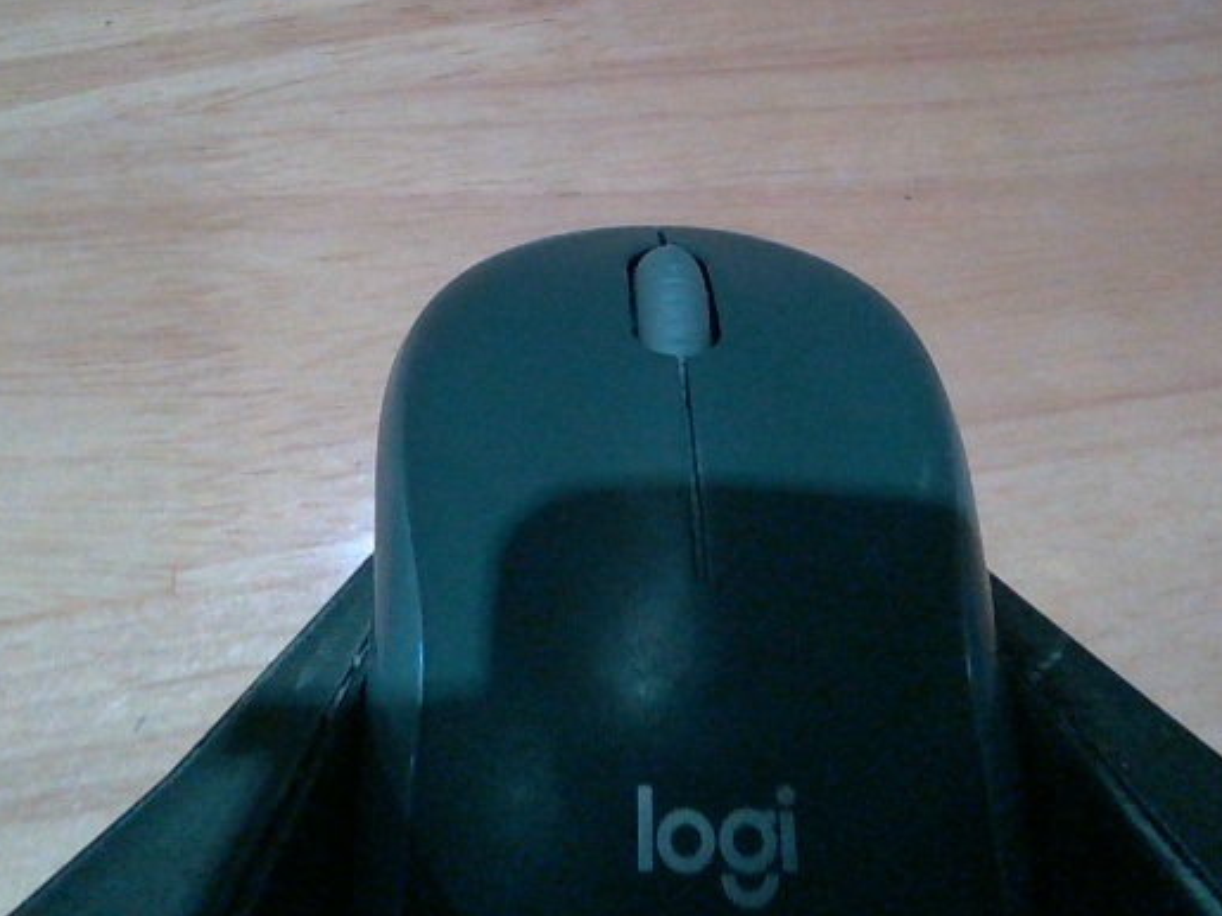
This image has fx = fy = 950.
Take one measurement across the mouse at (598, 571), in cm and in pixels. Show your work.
Actual size ≈ 5.1 cm
Endpoints: (376, 573), (986, 569)
Apparent size = √((986 − 376)² + (573 − 569)²) = 610 px
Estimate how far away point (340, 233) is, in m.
0.136
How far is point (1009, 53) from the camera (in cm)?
15.9
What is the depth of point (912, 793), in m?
0.068
